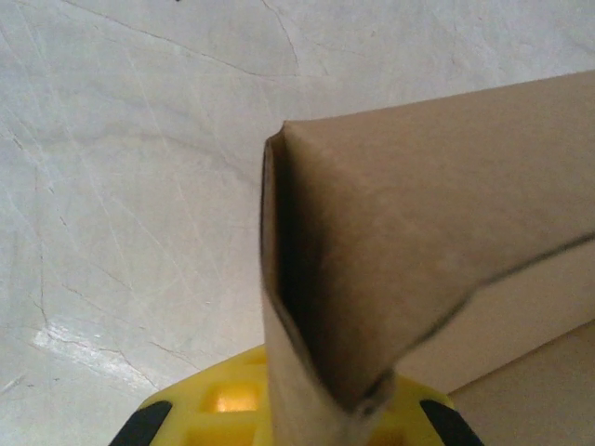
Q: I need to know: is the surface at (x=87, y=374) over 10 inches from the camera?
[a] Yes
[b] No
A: b
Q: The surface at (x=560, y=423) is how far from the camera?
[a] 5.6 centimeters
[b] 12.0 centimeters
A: b
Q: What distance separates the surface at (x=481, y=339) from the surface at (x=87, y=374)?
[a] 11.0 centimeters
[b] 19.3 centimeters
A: b
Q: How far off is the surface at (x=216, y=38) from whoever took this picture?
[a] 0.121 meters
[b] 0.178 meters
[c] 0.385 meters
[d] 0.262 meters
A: b
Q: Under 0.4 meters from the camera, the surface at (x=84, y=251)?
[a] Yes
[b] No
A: a
